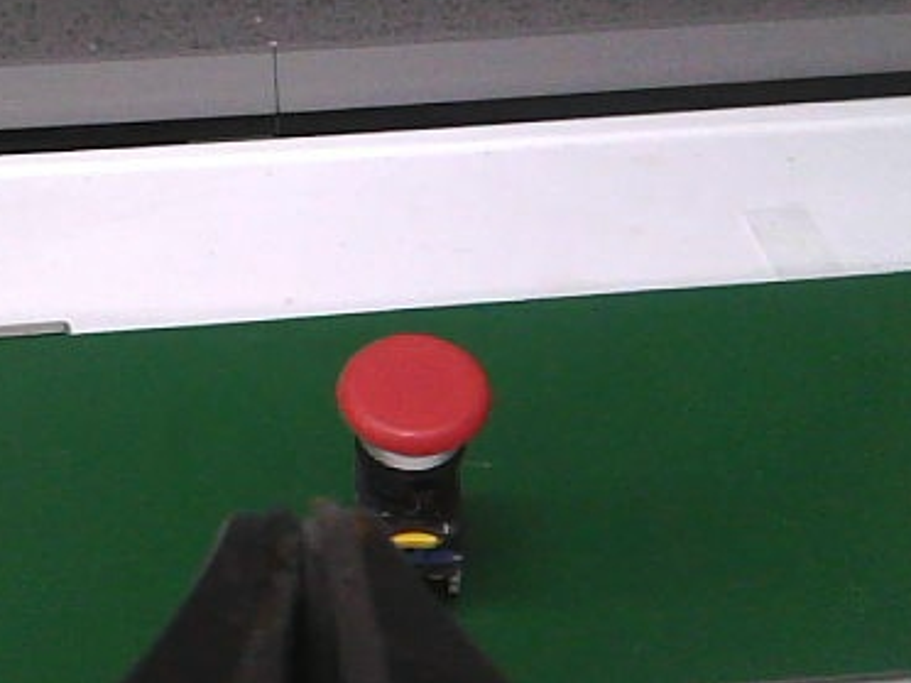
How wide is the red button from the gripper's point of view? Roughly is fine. 4 centimetres
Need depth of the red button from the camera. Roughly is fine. 30 centimetres
